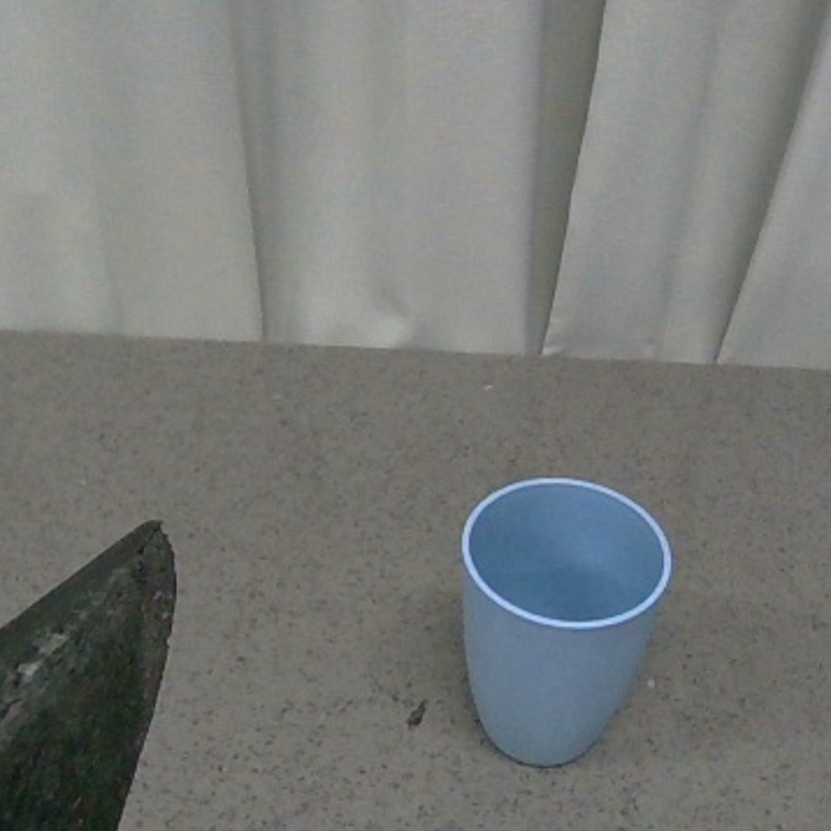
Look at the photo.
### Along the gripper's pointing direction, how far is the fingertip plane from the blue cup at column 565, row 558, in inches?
The blue cup at column 565, row 558: 9 inches.

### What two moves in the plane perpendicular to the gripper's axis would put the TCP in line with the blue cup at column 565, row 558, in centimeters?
Move the gripper 3 centimeters right and 19 centimeters down.

